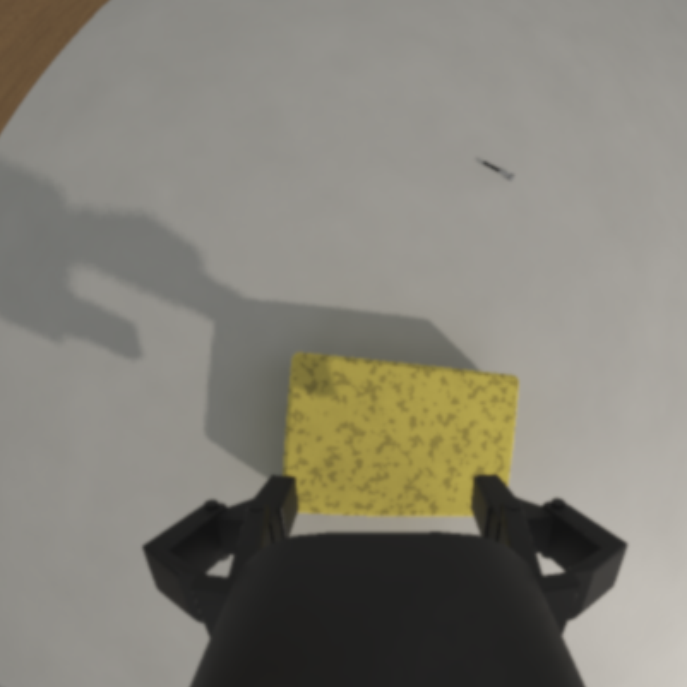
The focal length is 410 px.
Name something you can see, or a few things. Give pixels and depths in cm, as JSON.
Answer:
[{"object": "sponge", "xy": [394, 436], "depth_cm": 18.2}]

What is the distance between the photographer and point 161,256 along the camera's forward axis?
0.214 meters

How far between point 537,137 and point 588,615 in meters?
0.361

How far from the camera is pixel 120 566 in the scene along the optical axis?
0.195 meters

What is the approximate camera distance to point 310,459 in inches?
6.98

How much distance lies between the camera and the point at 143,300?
21.1 centimetres

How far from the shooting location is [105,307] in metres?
0.209

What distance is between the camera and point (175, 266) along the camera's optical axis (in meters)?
0.215

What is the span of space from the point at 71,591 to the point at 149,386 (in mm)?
149

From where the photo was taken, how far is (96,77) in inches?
8.60

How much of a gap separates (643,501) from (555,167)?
258mm

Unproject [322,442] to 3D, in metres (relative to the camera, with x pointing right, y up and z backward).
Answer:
(-0.010, -0.044, -0.178)

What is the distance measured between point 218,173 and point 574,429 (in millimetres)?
271

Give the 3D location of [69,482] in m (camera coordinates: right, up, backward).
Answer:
(-0.165, -0.076, -0.197)

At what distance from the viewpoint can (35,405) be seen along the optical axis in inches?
7.82
